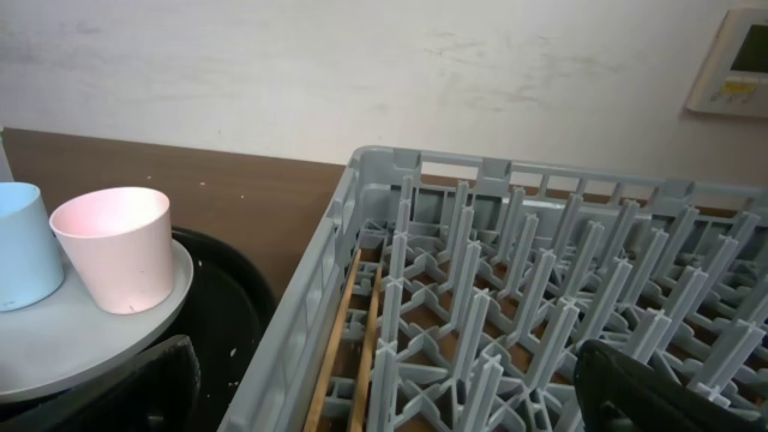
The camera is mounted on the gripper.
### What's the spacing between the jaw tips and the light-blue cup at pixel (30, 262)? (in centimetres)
about 34.7 centimeters

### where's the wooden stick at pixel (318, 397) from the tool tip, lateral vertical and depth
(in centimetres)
4.0 centimeters to the left, then 13.8 centimeters down, then 10.5 centimeters forward

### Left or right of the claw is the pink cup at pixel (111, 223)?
left

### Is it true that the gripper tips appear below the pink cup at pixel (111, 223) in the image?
yes

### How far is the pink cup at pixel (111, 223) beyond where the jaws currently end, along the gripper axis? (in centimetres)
about 21.5 centimeters

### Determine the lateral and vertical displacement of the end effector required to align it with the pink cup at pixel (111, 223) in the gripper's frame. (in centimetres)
22.5 centimeters to the left, then 6.9 centimeters down

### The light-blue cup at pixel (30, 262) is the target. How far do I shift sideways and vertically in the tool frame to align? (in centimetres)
27.8 centimeters to the left, then 8.9 centimeters down

